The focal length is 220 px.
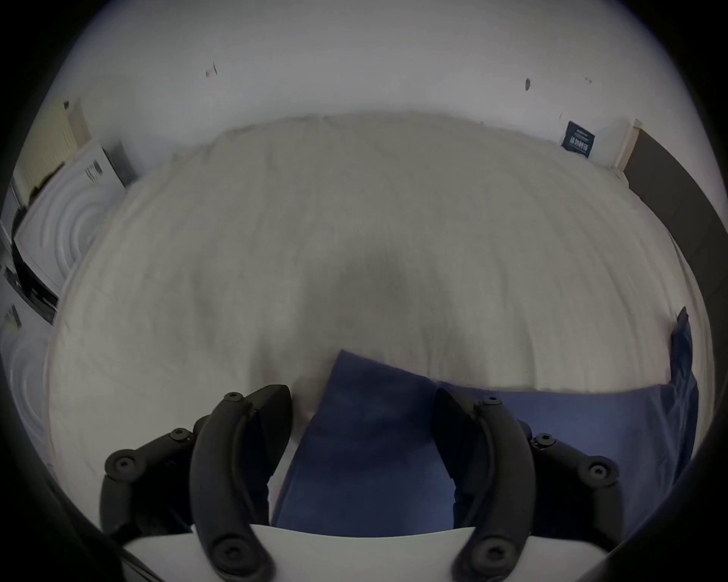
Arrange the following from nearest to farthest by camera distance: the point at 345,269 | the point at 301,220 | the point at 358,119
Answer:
the point at 345,269 < the point at 301,220 < the point at 358,119

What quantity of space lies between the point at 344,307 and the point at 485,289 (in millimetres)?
95

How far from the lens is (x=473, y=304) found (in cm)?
12.7

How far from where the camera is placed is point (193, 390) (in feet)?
0.33

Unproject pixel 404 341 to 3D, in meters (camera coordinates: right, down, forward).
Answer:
(0.022, 0.027, 0.116)

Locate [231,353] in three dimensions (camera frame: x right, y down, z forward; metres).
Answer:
(-0.083, 0.038, 0.115)

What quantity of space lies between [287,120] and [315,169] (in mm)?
385

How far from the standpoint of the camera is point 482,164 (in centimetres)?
24.2

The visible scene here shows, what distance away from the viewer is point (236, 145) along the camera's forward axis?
1.156 feet

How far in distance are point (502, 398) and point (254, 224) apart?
23.2cm

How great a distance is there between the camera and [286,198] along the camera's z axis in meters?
0.20

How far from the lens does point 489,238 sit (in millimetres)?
158

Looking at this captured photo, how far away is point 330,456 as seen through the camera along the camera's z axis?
0.09 metres

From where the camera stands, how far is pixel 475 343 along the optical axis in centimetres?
11.3

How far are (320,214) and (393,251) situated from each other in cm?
7.6

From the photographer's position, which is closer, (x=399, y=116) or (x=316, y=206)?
(x=316, y=206)

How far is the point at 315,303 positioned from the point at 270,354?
0.04 metres

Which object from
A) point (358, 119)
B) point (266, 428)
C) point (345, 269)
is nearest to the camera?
point (266, 428)

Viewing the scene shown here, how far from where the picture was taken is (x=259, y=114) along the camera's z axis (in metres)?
0.48

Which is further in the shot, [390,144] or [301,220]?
[390,144]

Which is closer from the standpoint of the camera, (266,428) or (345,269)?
(266,428)

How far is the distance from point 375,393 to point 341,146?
32.4cm

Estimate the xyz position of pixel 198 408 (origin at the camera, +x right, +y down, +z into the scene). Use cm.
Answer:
(-10.2, 7.2, 9.5)
